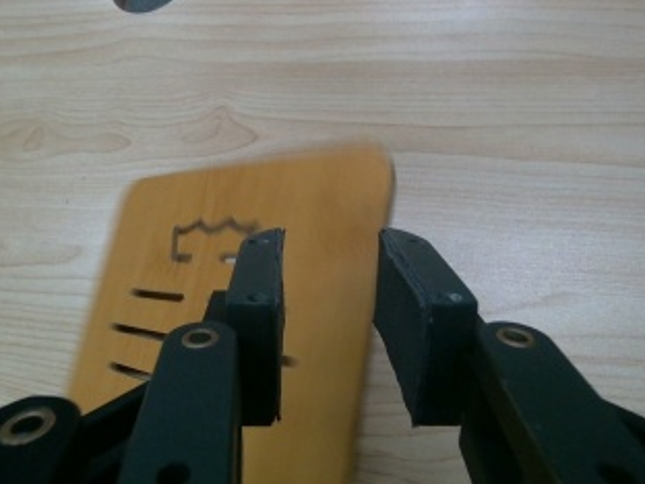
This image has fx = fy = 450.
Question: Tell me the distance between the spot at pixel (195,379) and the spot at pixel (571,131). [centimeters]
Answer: 18.4 centimeters.

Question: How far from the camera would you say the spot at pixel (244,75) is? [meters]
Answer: 0.220 meters.

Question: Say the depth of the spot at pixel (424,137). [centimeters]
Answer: 19.6 centimeters.

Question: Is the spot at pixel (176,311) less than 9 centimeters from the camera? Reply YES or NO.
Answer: NO.

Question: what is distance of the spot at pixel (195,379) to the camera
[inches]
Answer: 2.4 inches.

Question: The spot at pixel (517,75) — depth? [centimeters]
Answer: 19.7 centimeters.

